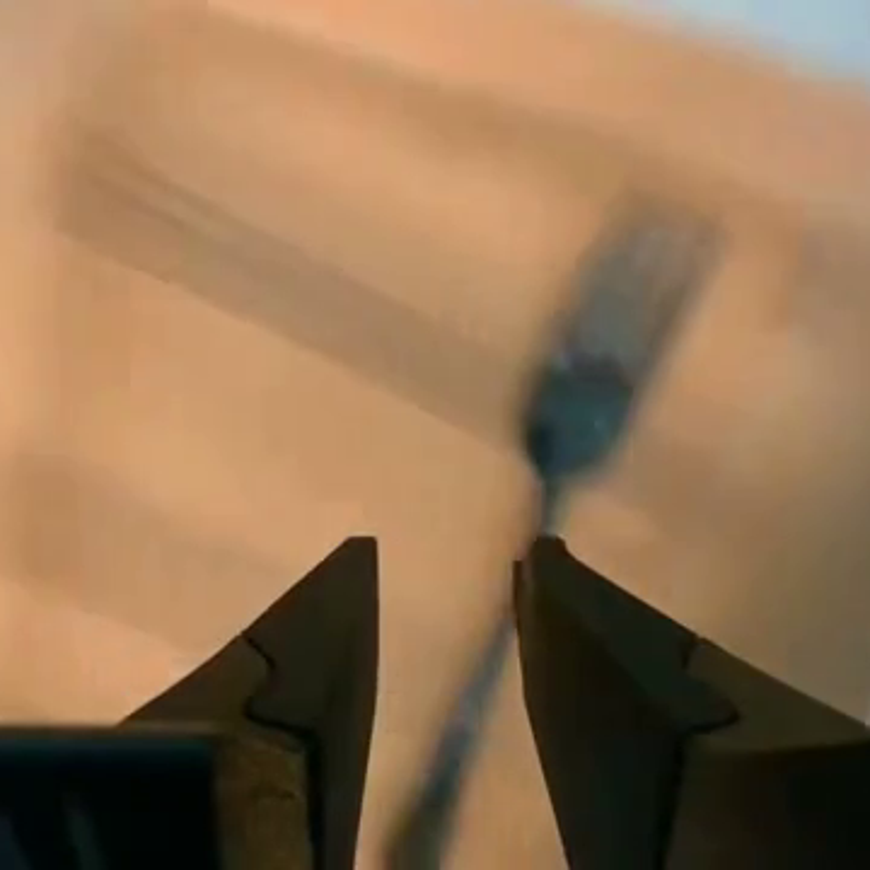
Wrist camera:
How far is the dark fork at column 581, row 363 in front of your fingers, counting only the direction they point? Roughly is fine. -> ~8 cm
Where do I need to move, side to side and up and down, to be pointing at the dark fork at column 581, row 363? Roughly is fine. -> right: 4 cm; up: 1 cm
